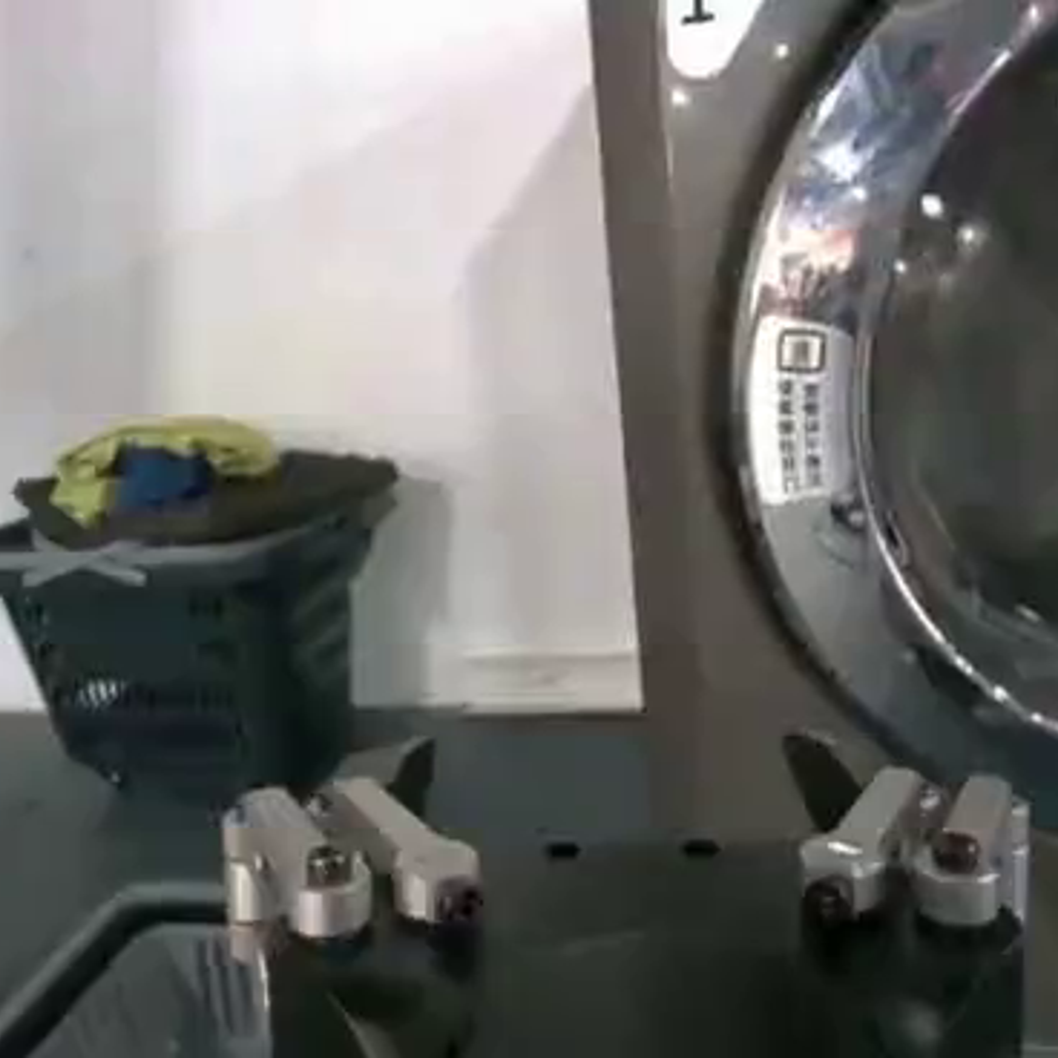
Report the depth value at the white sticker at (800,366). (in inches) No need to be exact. 20 inches.
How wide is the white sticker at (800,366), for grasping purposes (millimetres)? 55 millimetres.
